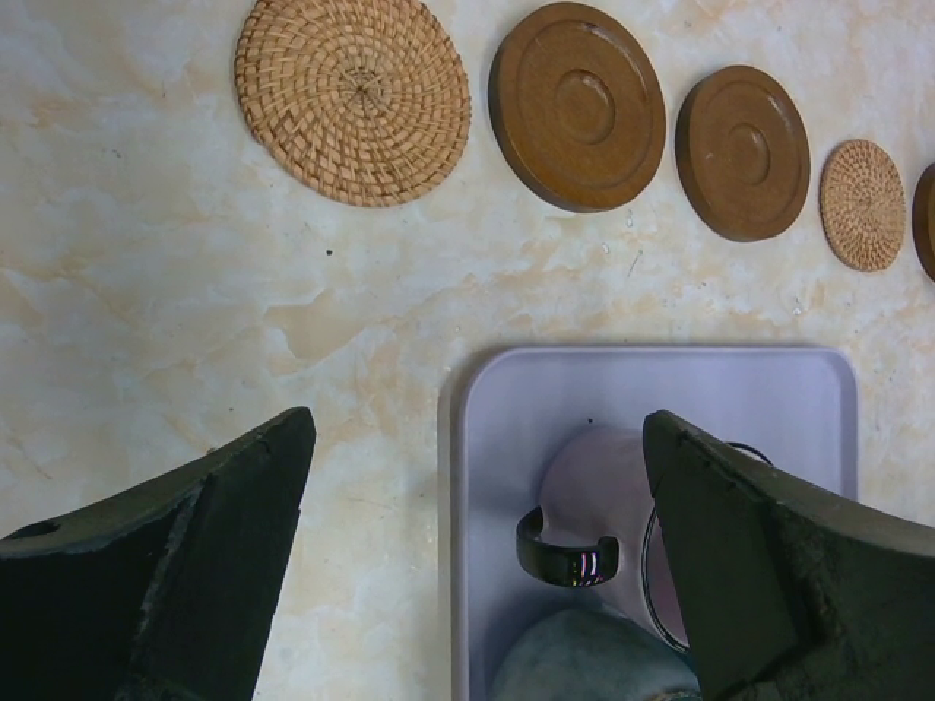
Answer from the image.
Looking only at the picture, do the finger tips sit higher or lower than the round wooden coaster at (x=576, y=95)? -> In the picture, the finger tips appear lower than the round wooden coaster at (x=576, y=95).
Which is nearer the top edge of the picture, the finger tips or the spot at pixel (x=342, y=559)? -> The finger tips are nearer the top of the picture than the spot at pixel (x=342, y=559).
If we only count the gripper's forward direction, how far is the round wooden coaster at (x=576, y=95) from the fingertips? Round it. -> I'd say 0.22 meters.
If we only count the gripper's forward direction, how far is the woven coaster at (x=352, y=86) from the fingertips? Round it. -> I'd say 0.17 meters.
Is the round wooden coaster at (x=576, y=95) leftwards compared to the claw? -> No
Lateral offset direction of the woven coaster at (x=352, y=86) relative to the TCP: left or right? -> Left!
